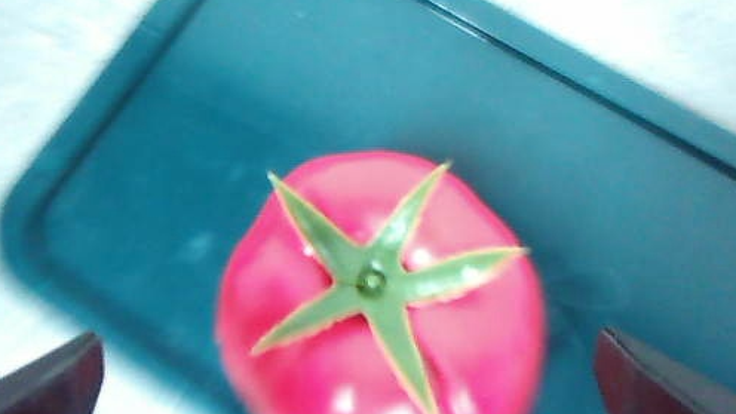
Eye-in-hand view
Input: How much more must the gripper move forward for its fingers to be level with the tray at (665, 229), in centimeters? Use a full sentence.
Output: Moving straight along its axis, the tool tip reaches the level of the tray at (665, 229) after 8.1 cm.
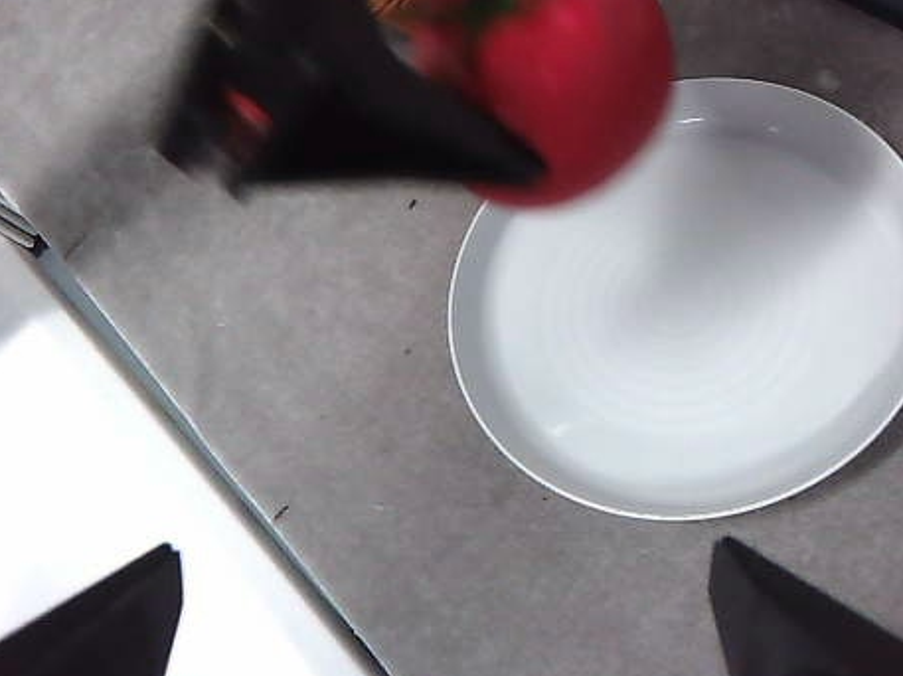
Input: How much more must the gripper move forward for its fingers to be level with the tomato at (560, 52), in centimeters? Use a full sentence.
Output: Moving straight along its axis, the tool tip reaches the level of the tomato at (560, 52) after 13.3 cm.
